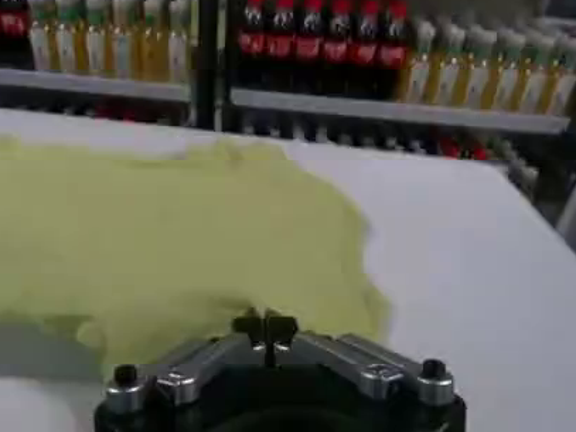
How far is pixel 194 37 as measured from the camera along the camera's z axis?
1.091m

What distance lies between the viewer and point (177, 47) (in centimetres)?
120.0

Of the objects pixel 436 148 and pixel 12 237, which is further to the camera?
pixel 436 148

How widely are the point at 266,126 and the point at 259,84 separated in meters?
0.211

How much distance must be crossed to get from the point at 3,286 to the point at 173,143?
385 mm

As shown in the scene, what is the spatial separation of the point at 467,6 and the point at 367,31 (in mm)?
473

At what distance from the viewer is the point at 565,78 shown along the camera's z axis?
1246mm

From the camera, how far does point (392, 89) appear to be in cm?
128.3

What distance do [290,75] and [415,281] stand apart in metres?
0.908

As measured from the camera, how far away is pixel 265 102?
48.82 inches

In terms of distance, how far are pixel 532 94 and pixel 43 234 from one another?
4.083ft

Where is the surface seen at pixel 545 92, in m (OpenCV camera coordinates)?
(0.663, -0.318, 1.264)

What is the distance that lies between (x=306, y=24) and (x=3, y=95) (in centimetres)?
96.2

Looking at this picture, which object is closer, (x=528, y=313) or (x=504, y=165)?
(x=528, y=313)

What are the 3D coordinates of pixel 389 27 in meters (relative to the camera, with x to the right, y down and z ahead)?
(0.252, -0.469, 1.200)

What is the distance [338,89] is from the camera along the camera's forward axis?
1.270 m

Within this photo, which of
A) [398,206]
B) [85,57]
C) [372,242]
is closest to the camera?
[372,242]

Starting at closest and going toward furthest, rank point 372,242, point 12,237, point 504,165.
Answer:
point 12,237
point 372,242
point 504,165

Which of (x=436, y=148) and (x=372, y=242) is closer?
(x=372, y=242)

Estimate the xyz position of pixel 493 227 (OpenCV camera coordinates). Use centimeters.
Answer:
(24.9, 1.4, 59.1)

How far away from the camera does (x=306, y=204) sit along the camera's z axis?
0.562 meters

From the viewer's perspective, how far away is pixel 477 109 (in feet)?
4.214

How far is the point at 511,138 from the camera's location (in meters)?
1.520
